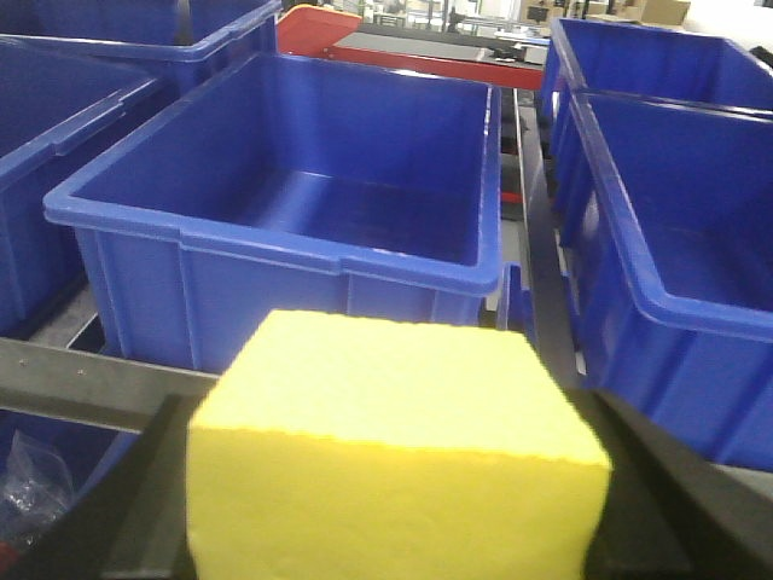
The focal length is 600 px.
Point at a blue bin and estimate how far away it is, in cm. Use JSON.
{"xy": [303, 181], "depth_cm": 85.8}
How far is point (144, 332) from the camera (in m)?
0.518
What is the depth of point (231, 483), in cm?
7.7
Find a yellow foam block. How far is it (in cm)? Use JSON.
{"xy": [393, 453], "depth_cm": 7.5}
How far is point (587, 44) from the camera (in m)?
1.311
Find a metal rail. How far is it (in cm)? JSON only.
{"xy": [85, 381], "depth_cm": 54.9}
